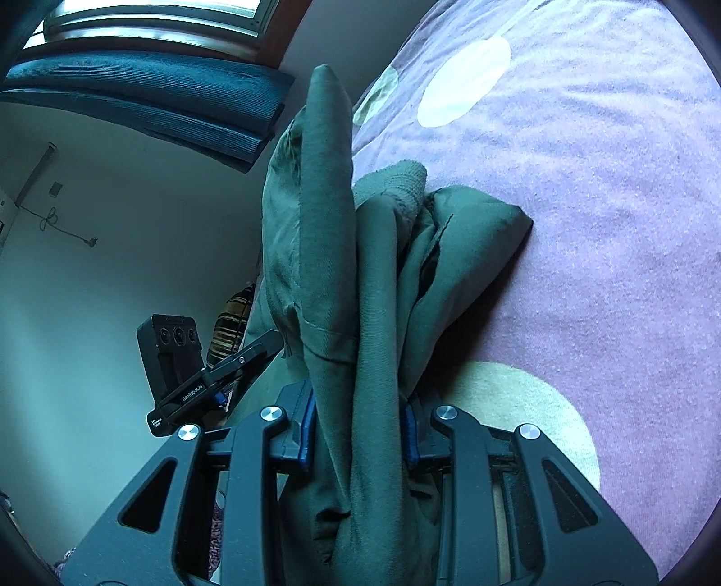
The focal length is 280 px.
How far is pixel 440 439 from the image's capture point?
0.07m

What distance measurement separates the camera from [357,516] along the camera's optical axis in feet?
0.21

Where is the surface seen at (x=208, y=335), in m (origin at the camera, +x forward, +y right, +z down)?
(1.138, -0.705, 0.200)

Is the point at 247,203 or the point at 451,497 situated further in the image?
the point at 247,203

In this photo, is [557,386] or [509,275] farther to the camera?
[509,275]

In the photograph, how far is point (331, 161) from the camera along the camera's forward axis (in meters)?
0.09

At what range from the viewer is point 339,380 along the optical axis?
80 mm

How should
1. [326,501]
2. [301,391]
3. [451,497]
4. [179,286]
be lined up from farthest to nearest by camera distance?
1. [179,286]
2. [301,391]
3. [326,501]
4. [451,497]

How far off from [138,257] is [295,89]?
1.03 metres

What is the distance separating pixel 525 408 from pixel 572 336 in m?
0.03

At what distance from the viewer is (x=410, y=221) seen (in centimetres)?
10.7

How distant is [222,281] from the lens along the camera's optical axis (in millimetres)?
1221

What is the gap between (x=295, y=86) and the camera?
1.863 ft

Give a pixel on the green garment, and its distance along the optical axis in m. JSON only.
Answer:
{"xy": [329, 217], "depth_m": 0.083}

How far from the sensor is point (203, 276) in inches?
45.94

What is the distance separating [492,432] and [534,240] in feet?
0.24

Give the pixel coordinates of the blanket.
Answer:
[609, 226]

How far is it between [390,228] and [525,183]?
71 millimetres

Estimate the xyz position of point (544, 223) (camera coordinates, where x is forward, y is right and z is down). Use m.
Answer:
(0.092, 0.074, -0.027)
